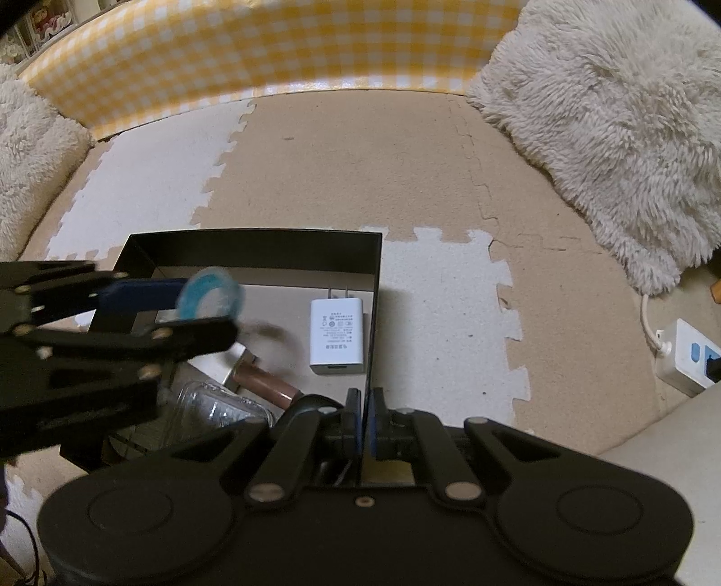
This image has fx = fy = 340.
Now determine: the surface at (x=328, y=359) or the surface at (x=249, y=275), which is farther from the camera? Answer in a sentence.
Comparing the surface at (x=328, y=359) with the surface at (x=249, y=275), the object at greater depth is the surface at (x=249, y=275).
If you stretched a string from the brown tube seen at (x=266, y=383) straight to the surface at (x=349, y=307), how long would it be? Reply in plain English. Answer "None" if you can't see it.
Straight-line distance, the brown tube seen at (x=266, y=383) to the surface at (x=349, y=307): 2.9 inches.
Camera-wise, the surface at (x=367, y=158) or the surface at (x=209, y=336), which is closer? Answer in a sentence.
Between the surface at (x=367, y=158) and the surface at (x=209, y=336), the lens is nearest to the surface at (x=209, y=336).
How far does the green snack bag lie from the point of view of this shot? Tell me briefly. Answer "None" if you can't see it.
None
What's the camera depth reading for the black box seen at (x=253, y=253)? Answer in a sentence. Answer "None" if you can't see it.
The camera sees the black box seen at (x=253, y=253) at a depth of 8.9 inches.
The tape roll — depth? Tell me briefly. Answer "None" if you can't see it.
The tape roll is at a depth of 6.6 inches.
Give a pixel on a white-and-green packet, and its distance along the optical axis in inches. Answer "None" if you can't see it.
None
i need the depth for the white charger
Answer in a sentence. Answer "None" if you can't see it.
The camera is separated from the white charger by 8.5 inches.
